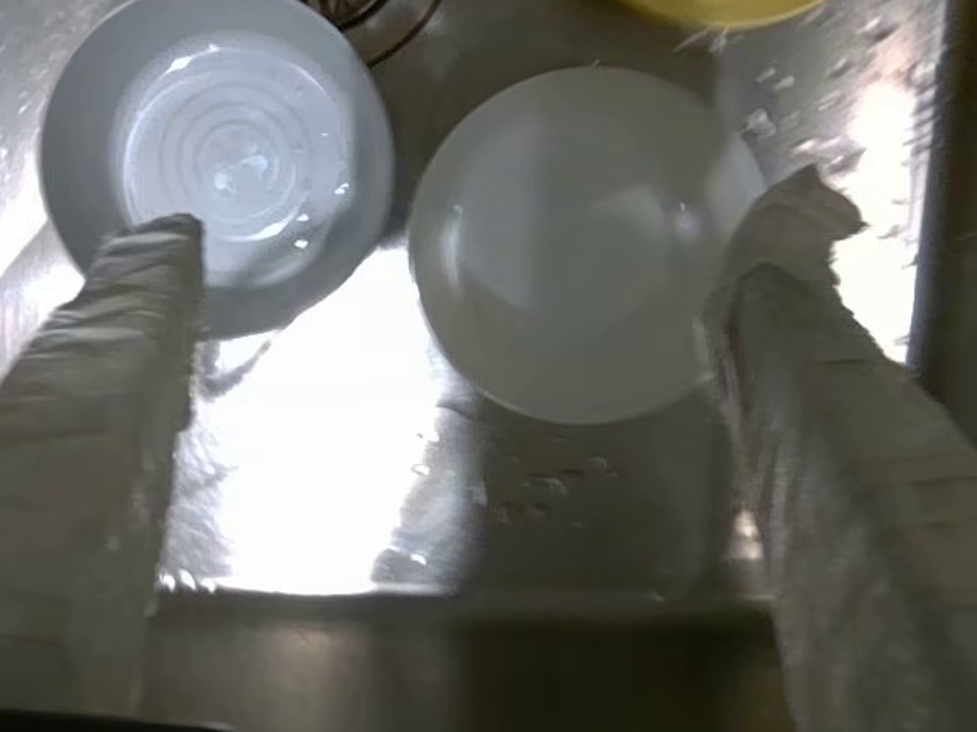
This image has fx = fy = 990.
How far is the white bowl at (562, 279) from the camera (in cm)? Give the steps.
Actual span ≈ 13.4 cm
Endpoints: (521, 413), (627, 71)
Apparent span = √((627 − 521)² + (413 − 71)²) = 358 px
Distance from the camera = focal length × actual span ÷ apparent span = 990 × 13.4 ÷ 358 = 37.1 cm
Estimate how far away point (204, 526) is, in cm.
40.3
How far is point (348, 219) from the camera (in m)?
0.368
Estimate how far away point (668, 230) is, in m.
0.368
